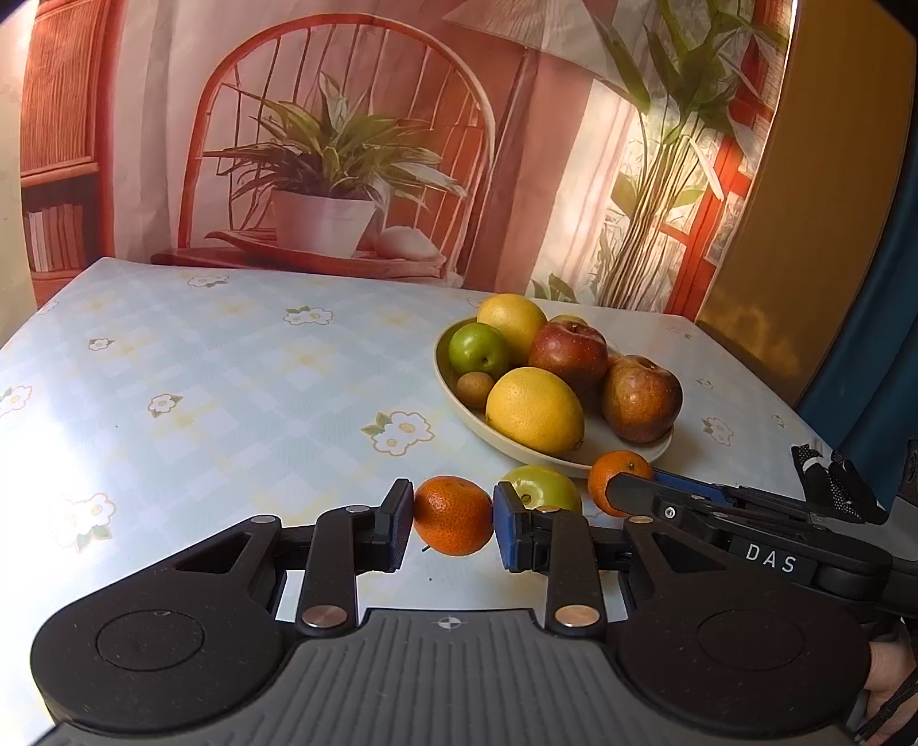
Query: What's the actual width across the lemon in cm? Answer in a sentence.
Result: The lemon is roughly 6.2 centimeters across.
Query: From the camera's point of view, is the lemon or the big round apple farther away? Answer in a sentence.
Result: Between the big round apple and the lemon, the more distant from the lens is the lemon.
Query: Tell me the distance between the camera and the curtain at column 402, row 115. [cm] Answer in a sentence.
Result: The camera sees the curtain at a depth of 45.7 centimeters.
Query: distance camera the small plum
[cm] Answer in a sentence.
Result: From where the picture was taken, the small plum is about 29.2 centimeters away.
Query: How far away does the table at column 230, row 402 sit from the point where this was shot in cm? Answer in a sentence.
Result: From the lens, the table is about 25.9 centimeters away.
